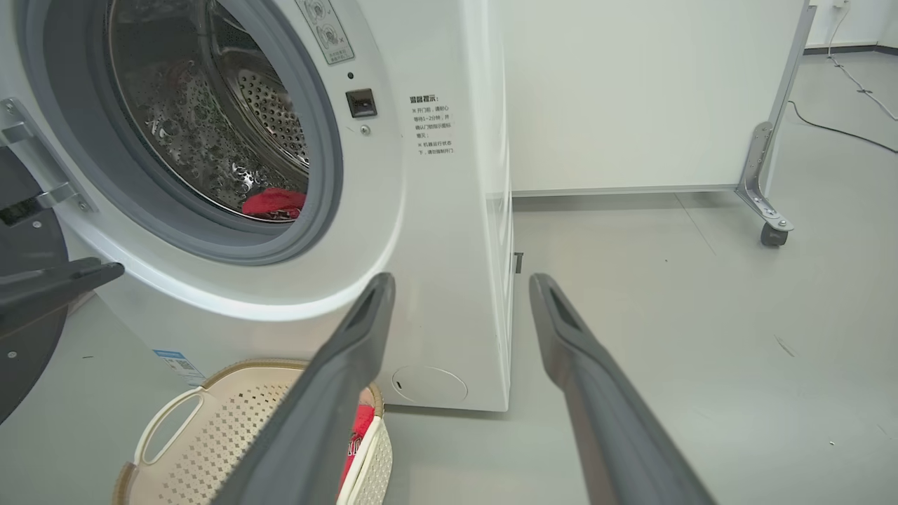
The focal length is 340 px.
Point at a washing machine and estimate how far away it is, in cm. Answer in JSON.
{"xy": [170, 141], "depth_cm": 45.6}
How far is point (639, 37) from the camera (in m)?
0.656
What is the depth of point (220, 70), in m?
0.603
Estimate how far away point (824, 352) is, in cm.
50.1
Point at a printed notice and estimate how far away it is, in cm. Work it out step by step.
Position in the image: (431, 114)
Edge pixels: (414, 126), (452, 123)
Span in the image = √((452 - 414)² + (126 - 123)²) = 38 px
Actual span ≈ 2.9 cm
Depth = focal length · actual span / span in the image = 340 · 2.9 / 38 = 25.9 cm
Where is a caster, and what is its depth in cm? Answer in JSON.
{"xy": [774, 237], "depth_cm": 69.6}
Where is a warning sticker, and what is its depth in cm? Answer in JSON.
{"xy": [172, 358], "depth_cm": 54.1}
